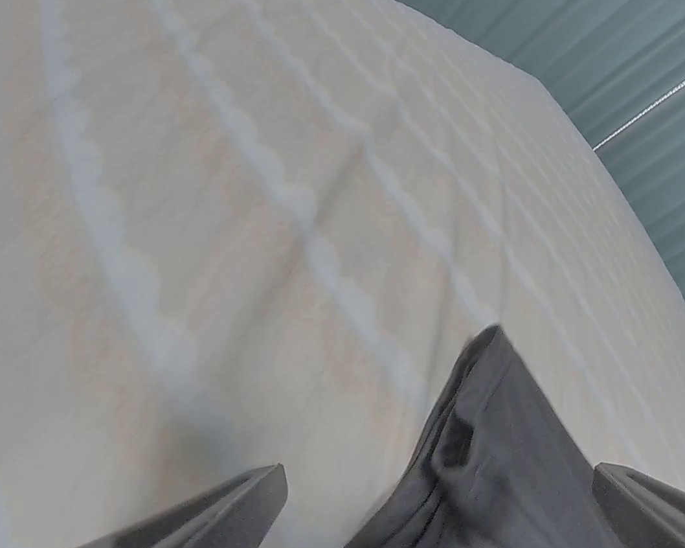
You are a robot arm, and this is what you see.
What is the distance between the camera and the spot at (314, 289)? About 148 mm.
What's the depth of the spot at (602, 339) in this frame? About 262 mm.
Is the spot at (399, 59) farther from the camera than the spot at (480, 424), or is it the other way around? The spot at (399, 59).
